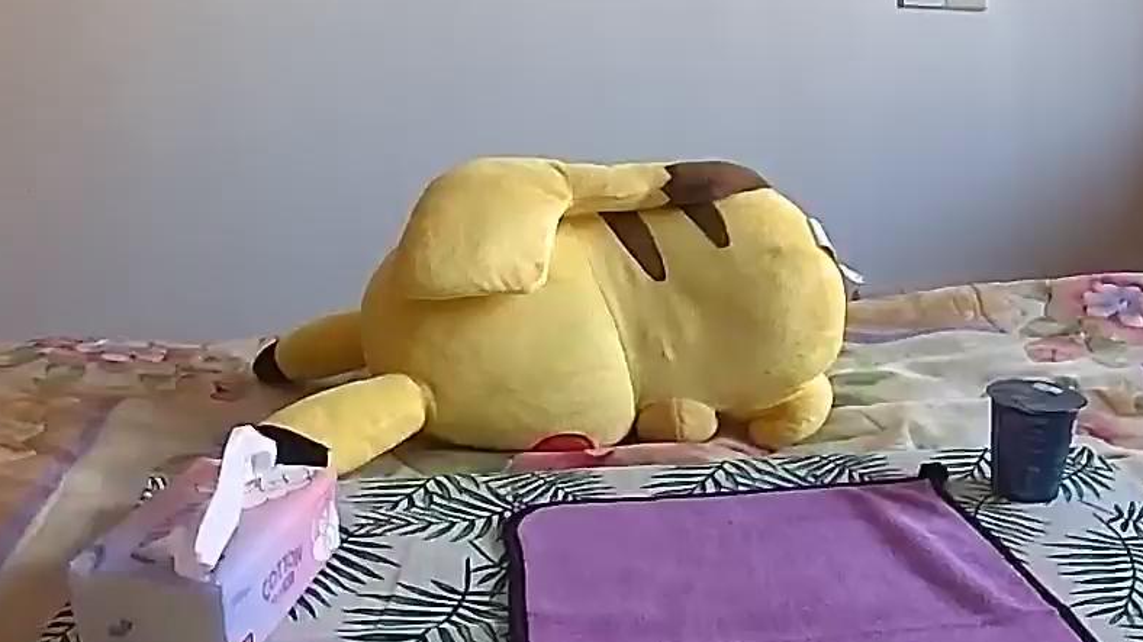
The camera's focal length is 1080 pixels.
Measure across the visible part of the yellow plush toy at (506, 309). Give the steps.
True size: about 44.3 cm
Edges: (320, 319), (845, 291)
Apparent size = sqrt((845 - 320)^2 + (319 - 291)^2) = 526 px
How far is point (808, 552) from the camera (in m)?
0.569
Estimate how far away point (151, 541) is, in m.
0.485
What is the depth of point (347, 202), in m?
1.747
